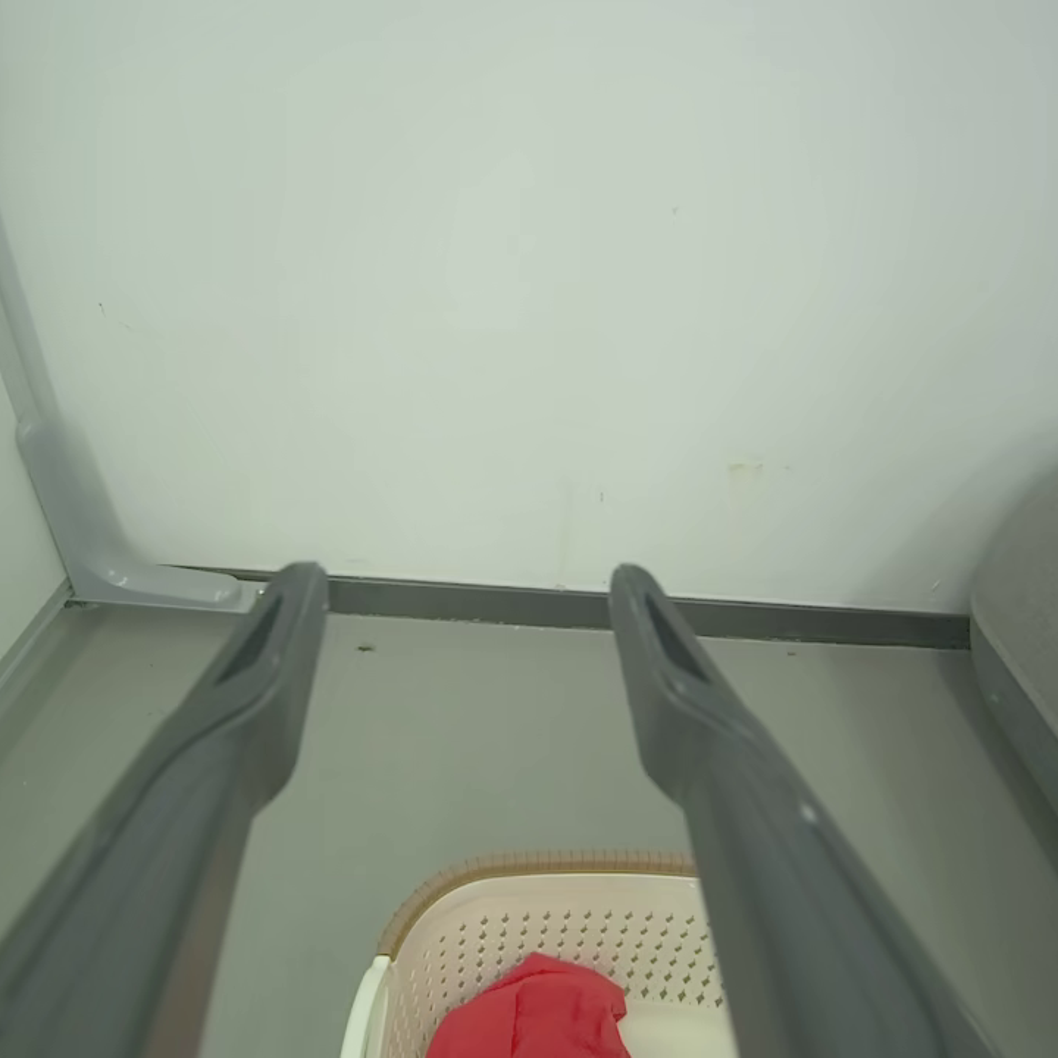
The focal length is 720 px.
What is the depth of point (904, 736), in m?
0.710
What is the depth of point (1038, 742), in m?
0.596
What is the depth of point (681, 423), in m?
0.653
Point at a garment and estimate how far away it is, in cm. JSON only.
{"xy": [548, 1011], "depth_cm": 46.5}
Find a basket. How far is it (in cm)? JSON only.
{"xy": [600, 908], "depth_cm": 46.5}
